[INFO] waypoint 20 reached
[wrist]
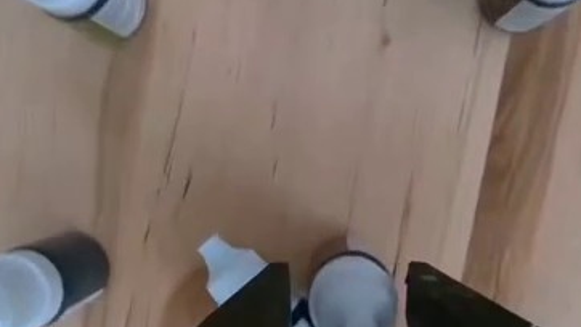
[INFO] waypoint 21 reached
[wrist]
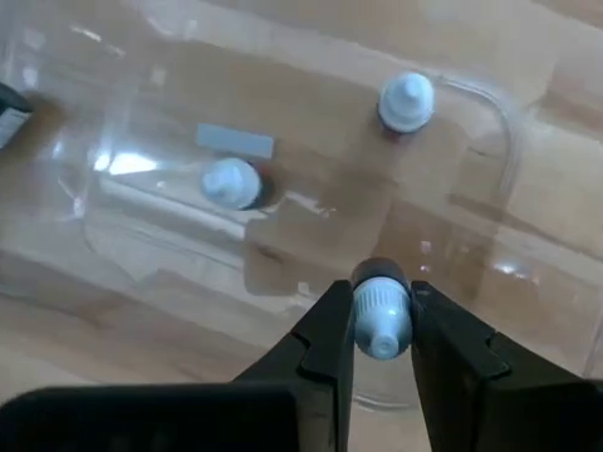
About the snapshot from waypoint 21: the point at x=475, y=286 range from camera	16.7 cm
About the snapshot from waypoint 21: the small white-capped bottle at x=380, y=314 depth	9.3 cm
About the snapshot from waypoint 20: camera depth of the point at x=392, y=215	13.1 cm
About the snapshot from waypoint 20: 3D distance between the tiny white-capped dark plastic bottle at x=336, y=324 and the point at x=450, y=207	4.9 cm
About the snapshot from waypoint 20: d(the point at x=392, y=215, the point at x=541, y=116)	4.5 cm
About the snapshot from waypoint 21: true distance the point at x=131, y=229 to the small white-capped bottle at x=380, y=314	13.3 cm
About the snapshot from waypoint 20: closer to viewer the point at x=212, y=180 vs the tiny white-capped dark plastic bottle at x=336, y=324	the tiny white-capped dark plastic bottle at x=336, y=324
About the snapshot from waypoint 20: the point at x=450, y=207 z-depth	13.1 cm
